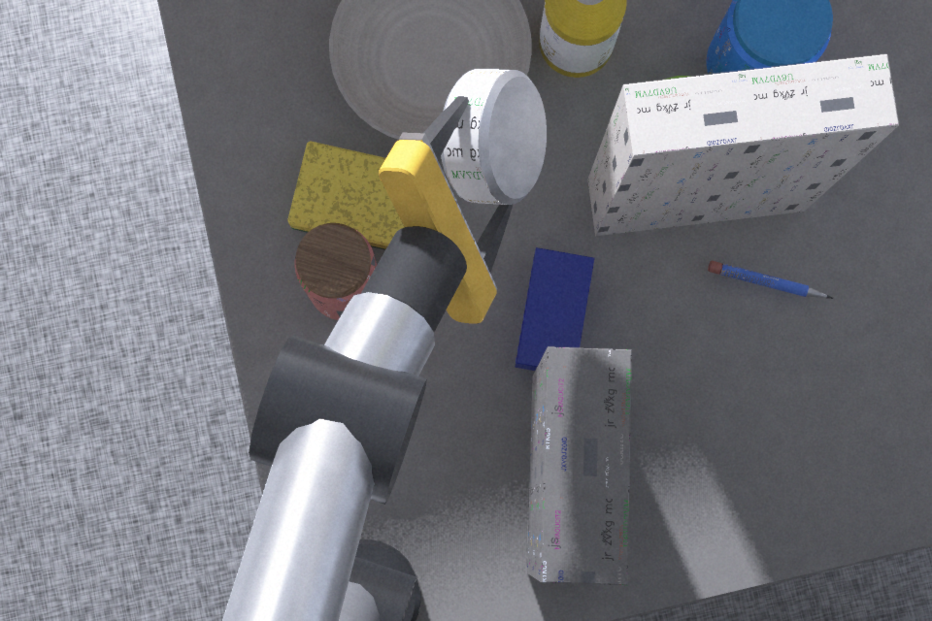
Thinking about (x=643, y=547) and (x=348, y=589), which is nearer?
(x=348, y=589)

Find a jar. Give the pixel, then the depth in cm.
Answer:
[333,266], 119.3 cm

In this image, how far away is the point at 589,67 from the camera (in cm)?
132.5

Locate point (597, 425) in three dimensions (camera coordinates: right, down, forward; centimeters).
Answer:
(9.3, 8.1, 108.5)

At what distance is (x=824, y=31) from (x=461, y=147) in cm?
41.5

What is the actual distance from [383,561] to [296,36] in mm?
463

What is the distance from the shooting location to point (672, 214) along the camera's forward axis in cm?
127.5

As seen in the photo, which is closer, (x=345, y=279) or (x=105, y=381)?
(x=345, y=279)

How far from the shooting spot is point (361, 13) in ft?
4.382

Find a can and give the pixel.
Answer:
[496,138]

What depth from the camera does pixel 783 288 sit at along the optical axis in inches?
51.85

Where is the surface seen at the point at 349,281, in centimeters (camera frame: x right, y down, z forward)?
(-9.0, -2.2, 119.1)

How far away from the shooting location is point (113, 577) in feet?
6.518

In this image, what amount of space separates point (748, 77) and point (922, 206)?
1.171ft

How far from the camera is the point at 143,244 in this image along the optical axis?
6.718 feet

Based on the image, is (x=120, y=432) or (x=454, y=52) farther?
(x=120, y=432)

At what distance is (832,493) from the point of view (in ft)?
4.270

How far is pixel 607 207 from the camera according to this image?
1.222 m

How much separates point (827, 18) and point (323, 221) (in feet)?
1.457
